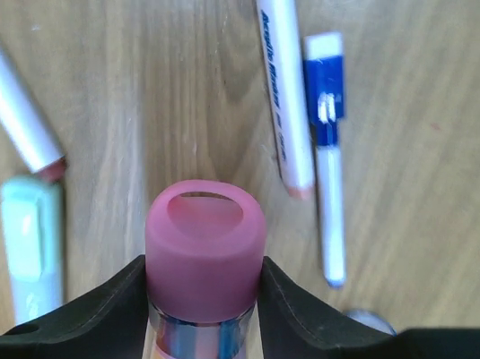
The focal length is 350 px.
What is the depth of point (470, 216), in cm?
16.2
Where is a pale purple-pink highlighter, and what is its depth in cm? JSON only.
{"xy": [204, 241], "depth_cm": 11.1}
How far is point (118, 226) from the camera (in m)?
0.168
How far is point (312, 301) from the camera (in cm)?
9.5
